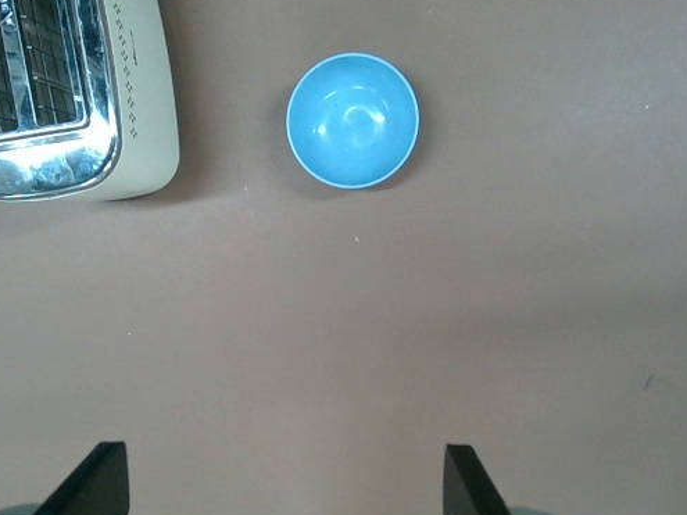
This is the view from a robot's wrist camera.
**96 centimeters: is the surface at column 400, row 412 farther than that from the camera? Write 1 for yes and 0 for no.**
0

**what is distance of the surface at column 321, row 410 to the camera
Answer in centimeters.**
64.0 centimeters

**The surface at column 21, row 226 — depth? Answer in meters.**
0.626 meters

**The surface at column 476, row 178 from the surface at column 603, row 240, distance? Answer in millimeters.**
157 millimeters

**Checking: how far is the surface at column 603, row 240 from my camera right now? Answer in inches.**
24.1 inches

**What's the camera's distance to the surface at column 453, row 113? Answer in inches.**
23.7 inches

